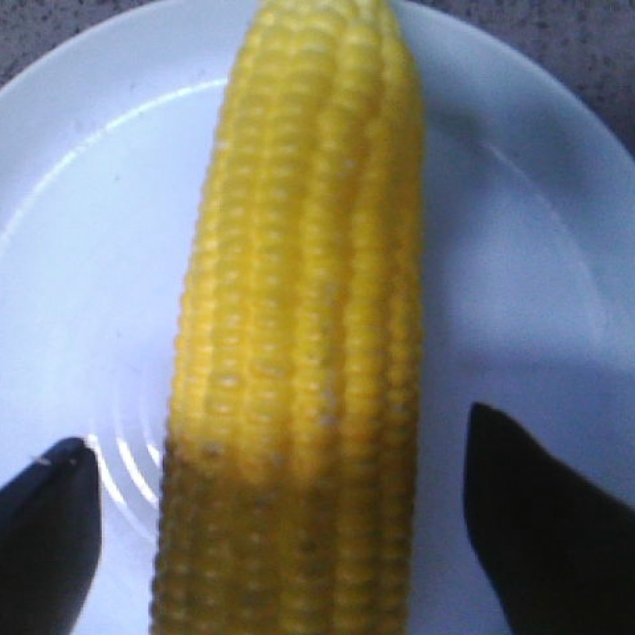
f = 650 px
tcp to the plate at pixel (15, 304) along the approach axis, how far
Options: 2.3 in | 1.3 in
2.3 in

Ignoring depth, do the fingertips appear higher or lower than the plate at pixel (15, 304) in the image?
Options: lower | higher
lower

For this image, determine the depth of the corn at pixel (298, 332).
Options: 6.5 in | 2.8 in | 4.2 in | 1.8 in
4.2 in

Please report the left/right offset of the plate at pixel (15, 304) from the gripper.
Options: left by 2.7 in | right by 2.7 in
left by 2.7 in

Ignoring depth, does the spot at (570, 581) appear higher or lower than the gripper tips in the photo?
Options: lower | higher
lower

